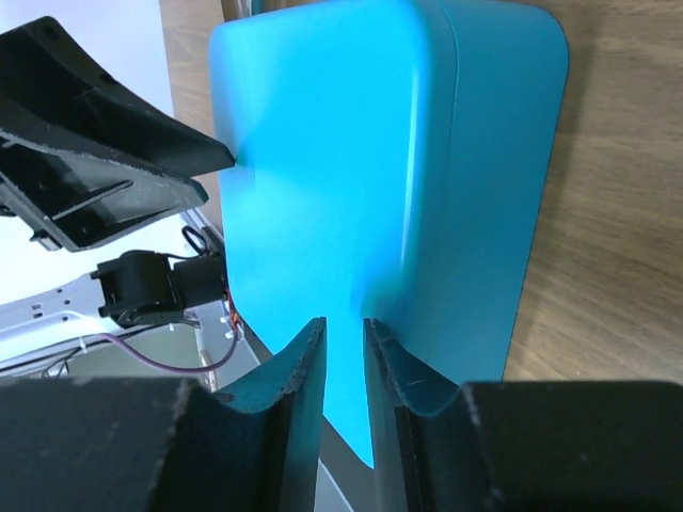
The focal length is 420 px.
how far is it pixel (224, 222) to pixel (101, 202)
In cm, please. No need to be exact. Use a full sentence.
A string stretched from pixel (224, 222) to pixel (101, 202) would measure 7 cm.

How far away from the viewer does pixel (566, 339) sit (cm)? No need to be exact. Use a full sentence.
The z-distance from the camera to pixel (566, 339) is 16 cm.

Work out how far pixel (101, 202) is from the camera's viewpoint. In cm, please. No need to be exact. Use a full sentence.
Pixel (101, 202) has a depth from the camera of 22 cm.

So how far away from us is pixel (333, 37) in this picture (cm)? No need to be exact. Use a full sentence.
The depth of pixel (333, 37) is 13 cm.

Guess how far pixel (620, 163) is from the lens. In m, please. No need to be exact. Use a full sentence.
The distance from the camera to pixel (620, 163) is 0.13 m.

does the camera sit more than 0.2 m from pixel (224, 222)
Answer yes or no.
Yes.

